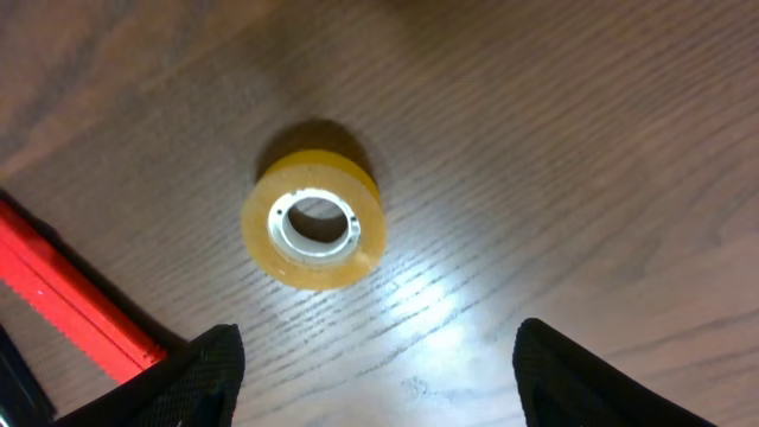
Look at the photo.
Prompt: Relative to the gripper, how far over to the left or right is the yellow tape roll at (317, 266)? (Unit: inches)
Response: Around 1.0 in left.

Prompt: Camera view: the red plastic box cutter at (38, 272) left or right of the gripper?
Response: Going by the photo, left.

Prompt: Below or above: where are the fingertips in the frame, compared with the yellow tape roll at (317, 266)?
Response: The fingertips appear below the yellow tape roll at (317, 266) in the frame.

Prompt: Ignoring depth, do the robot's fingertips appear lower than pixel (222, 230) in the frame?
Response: Yes.

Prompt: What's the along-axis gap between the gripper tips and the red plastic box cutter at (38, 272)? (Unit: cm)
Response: Estimated 6.2 cm.

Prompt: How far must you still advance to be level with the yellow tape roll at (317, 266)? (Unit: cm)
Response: The yellow tape roll at (317, 266): 6.2 cm.

